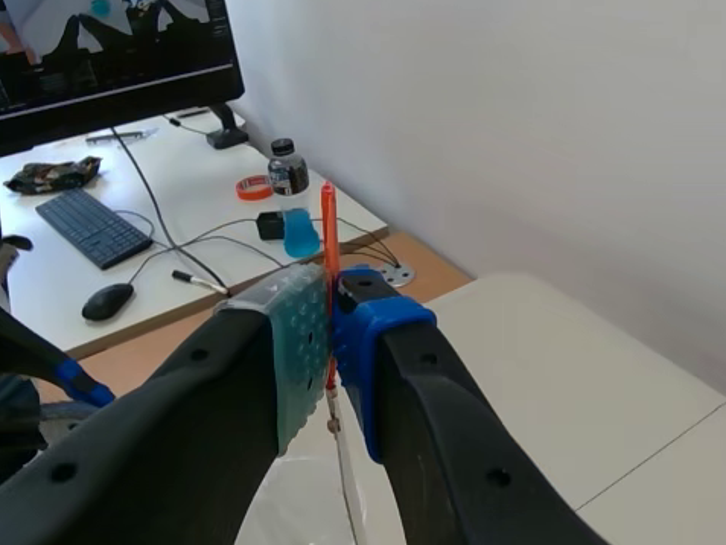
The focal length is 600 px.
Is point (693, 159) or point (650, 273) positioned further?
point (650, 273)

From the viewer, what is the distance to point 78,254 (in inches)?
49.55

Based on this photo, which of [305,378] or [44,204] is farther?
[44,204]

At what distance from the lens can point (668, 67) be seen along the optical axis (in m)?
0.596

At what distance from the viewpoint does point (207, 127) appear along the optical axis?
5.927 ft

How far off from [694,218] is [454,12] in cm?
44.6

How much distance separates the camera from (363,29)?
3.527ft

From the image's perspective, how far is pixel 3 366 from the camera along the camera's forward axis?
311 mm

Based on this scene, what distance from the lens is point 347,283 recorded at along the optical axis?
119mm

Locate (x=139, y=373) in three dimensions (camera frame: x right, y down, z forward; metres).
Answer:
(-0.351, 0.159, 0.948)

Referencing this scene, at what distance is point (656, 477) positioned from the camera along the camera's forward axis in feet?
1.490

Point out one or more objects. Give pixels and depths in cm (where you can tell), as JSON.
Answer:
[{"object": "monitor", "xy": [78, 20], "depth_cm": 125.3}, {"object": "orange handle", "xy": [331, 271]}]

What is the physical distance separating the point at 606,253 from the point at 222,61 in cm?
103.0

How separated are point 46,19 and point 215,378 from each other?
1.407m

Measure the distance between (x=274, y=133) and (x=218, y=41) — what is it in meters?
0.321

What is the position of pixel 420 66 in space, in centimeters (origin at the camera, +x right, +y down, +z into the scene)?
(9.4, -33.5, 96.3)

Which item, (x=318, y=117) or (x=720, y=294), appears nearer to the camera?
(x=720, y=294)

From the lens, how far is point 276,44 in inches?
56.13
